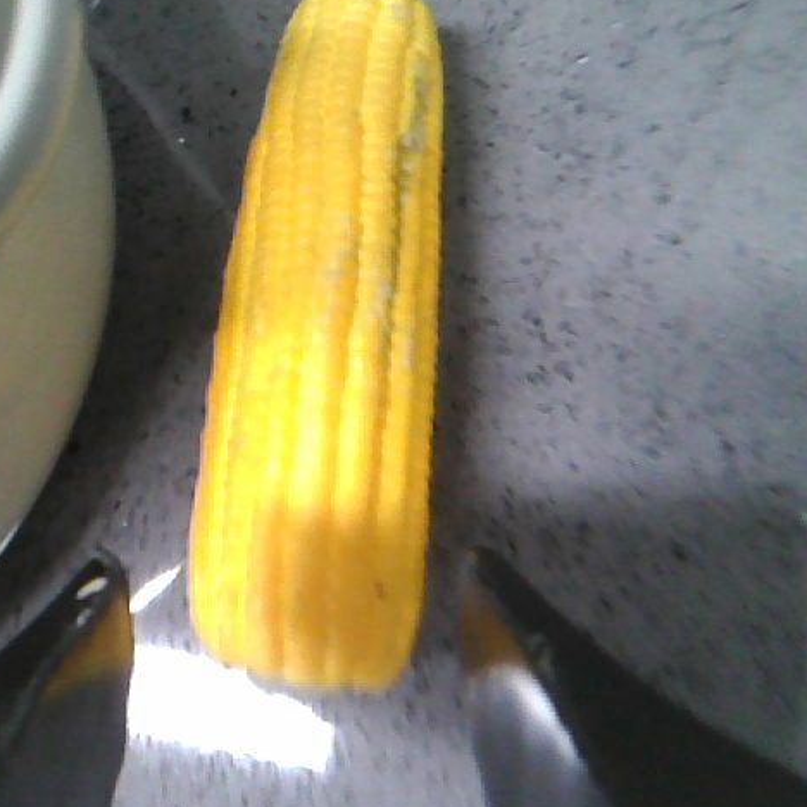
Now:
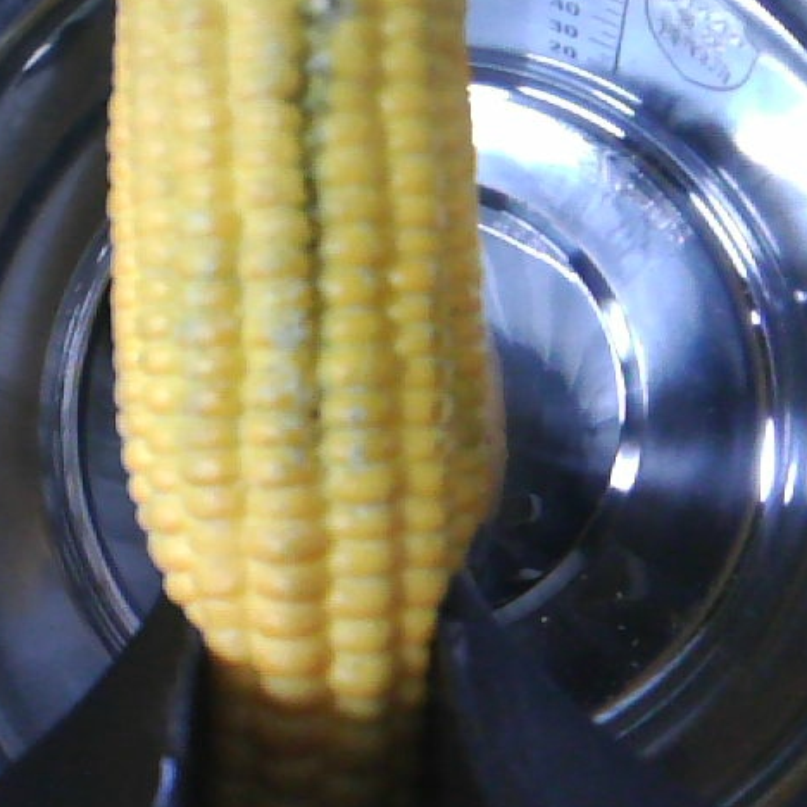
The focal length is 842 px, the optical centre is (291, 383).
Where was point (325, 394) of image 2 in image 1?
moved
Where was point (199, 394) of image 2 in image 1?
moved
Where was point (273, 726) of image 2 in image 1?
moved
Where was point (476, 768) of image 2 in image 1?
on the gripper
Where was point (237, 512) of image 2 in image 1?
moved
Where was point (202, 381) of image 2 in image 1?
moved
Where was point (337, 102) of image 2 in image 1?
moved
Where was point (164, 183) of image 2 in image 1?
moved
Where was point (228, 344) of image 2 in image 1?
moved
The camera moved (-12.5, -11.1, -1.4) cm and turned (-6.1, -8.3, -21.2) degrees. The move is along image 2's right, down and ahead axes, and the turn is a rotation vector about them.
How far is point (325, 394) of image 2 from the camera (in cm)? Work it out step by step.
In image 1: it moved, so can't triangulate
Estimated depth: about 8.1 cm
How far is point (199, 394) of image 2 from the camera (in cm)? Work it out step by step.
In image 1: it moved, so can't triangulate
Estimated depth: about 8.3 cm
